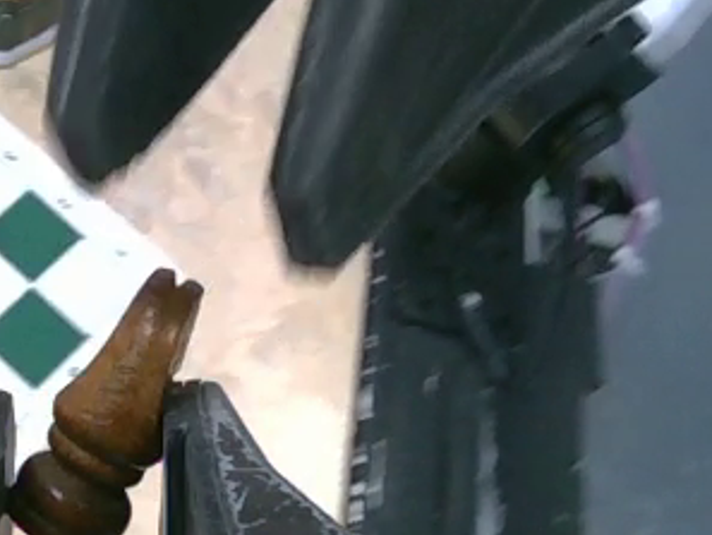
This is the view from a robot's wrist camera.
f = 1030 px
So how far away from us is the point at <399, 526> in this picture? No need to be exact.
48 cm.
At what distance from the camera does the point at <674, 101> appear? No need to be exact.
67 cm.
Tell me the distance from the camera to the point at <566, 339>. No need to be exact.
56 cm.
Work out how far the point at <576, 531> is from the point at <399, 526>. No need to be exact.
9 cm.
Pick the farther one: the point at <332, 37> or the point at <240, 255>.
The point at <240, 255>.
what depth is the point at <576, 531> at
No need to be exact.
51 cm.
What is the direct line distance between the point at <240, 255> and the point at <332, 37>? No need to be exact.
43 cm.
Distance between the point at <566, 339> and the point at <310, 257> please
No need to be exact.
47 cm.
